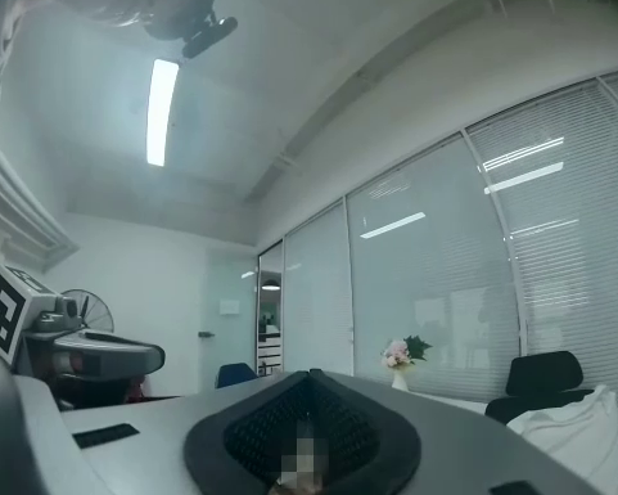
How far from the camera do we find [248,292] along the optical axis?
115.23 inches

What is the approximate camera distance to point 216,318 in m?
2.509

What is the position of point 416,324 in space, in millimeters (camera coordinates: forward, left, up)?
(1002, -643, -444)

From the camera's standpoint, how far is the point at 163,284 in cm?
224.8

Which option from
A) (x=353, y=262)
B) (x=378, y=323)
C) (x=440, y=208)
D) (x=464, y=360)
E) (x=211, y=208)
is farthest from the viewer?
(x=211, y=208)

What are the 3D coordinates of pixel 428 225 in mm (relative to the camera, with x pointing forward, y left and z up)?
(1107, -742, 151)

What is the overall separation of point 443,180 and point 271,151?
6.883 feet

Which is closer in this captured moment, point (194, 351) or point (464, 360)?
point (464, 360)

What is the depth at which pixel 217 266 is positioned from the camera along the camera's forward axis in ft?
9.072

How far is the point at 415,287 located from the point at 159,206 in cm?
338.5

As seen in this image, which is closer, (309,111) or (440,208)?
(440,208)

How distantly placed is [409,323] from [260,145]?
258.1cm

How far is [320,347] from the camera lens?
5.174ft

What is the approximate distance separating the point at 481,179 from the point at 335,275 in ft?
4.137

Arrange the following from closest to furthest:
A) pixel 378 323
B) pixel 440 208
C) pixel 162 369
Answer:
pixel 440 208 < pixel 378 323 < pixel 162 369

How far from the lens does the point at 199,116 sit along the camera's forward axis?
1914 mm

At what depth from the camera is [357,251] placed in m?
1.530

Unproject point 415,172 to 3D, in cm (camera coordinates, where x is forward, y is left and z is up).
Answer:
(125.9, -75.0, 54.5)

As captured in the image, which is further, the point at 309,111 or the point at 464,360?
the point at 309,111

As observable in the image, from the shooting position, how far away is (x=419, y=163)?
4.084ft

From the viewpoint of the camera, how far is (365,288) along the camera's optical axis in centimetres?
138.4

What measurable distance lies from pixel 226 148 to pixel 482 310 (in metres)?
3.044

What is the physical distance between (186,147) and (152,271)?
1.741 m
